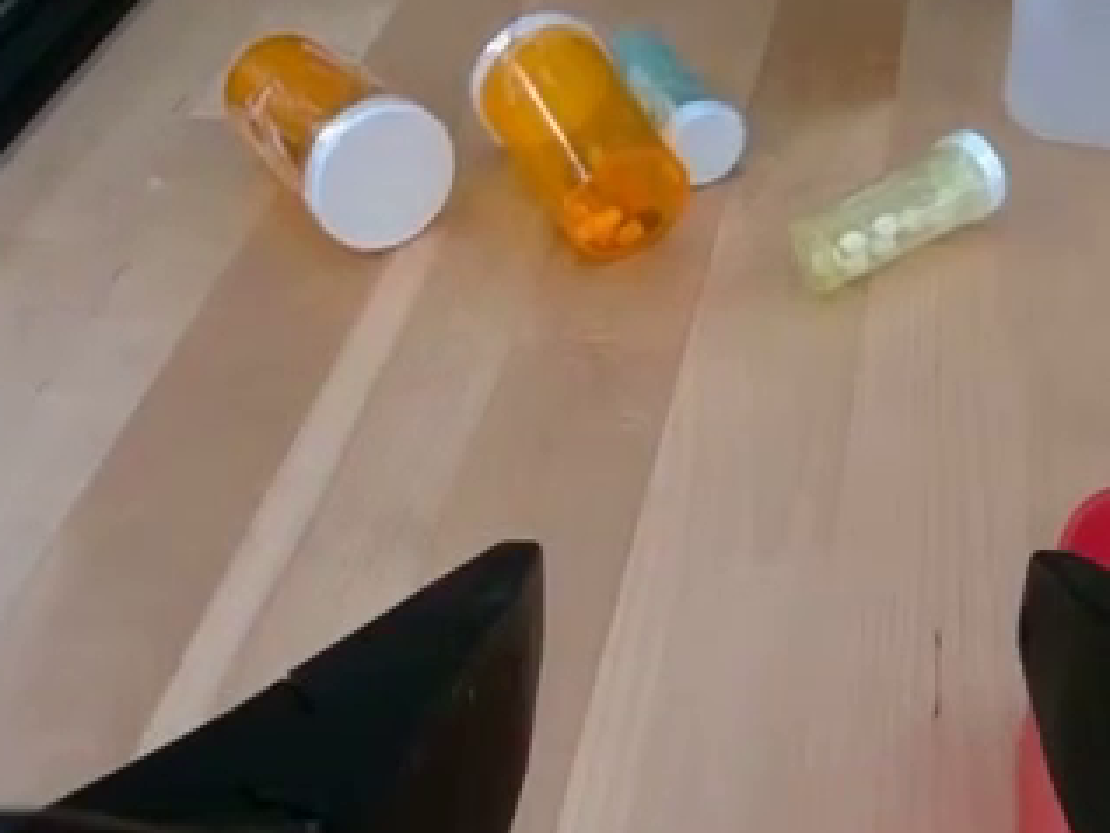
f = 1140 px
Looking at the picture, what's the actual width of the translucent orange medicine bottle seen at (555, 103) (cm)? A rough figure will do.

4 centimeters.

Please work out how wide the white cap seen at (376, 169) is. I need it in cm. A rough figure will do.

4 centimeters.

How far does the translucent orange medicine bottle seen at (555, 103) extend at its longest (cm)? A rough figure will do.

8 centimeters.

